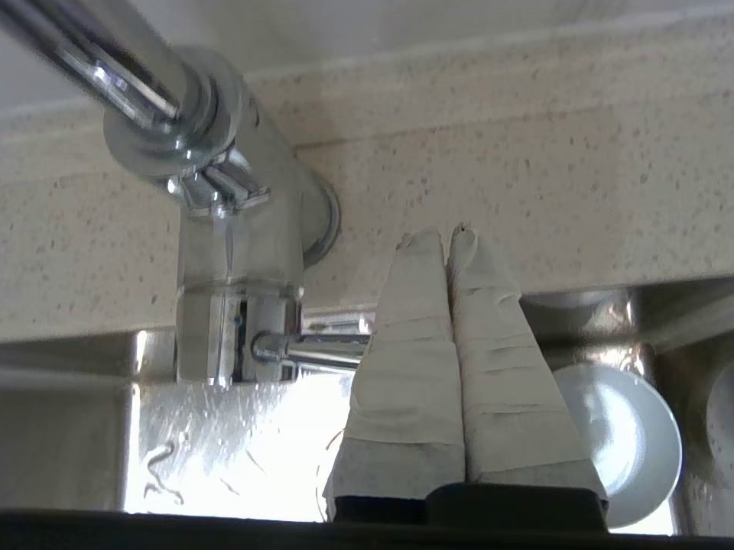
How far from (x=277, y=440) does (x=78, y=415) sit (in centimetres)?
17.1

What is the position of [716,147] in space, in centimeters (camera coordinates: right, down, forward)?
(16.8, -6.1, 22.4)

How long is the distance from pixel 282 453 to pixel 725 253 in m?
0.377

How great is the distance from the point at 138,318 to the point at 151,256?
0.034 metres

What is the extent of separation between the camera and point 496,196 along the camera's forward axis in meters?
0.240

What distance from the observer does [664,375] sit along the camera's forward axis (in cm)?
37.0

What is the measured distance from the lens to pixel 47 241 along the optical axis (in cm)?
28.1

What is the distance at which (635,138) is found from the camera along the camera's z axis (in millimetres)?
232

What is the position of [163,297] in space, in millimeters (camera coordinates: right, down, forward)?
(-106, 12, 264)

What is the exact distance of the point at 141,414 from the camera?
1.561ft

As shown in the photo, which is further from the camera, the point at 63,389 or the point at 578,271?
the point at 63,389

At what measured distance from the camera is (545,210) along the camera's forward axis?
0.235m

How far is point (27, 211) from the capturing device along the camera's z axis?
28.7cm

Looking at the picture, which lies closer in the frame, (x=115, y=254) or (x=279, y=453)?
(x=115, y=254)

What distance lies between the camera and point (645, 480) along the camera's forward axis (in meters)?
0.369

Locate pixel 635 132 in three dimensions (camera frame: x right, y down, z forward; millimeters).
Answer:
(132, -70, 233)

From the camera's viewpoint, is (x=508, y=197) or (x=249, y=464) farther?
(x=249, y=464)

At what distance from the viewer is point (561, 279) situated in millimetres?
230

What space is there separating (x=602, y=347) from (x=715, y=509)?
0.441 feet

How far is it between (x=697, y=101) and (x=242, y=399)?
41.3 centimetres

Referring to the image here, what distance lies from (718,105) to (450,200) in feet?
0.451
